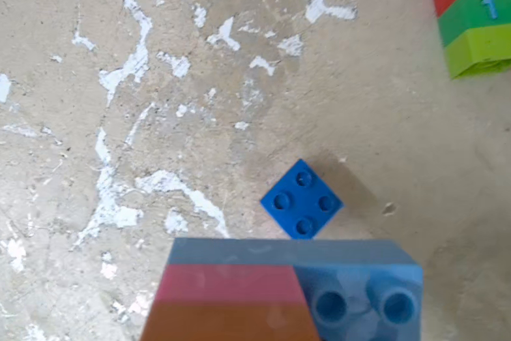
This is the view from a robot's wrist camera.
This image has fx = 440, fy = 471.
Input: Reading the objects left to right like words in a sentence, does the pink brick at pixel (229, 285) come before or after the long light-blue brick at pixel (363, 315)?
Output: before
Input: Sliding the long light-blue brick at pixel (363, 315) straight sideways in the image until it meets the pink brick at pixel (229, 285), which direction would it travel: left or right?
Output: left
